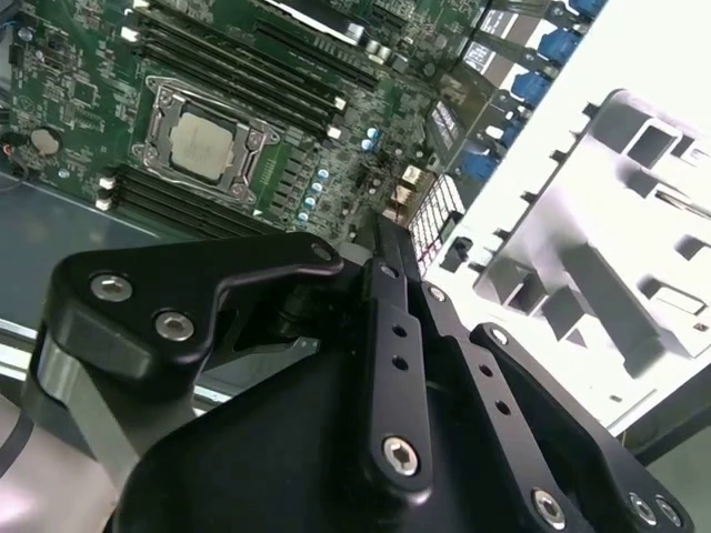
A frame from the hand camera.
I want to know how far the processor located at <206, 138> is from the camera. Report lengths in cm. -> Around 32.9 cm.
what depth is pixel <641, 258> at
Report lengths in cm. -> It's about 39.2 cm away.
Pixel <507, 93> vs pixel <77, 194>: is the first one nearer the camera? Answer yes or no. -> yes
